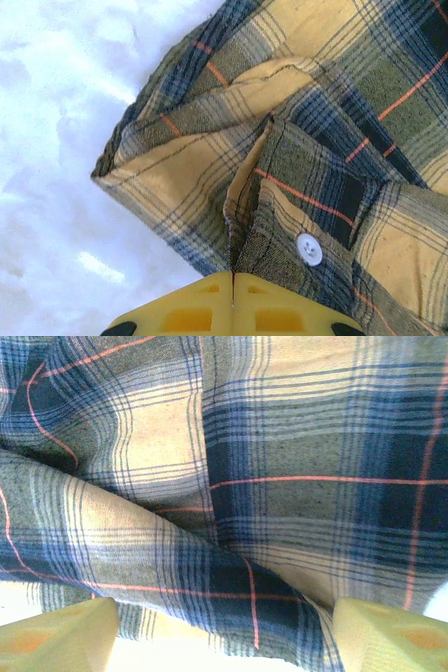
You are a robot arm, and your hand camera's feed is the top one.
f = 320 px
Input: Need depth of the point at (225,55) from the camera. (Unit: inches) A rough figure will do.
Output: 6 in
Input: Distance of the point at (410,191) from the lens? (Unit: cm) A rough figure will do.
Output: 16 cm
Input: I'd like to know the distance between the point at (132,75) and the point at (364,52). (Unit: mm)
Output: 116 mm
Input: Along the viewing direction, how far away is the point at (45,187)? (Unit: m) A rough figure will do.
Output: 0.15 m
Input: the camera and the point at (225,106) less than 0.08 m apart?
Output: no
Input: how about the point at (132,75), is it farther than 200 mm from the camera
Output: no
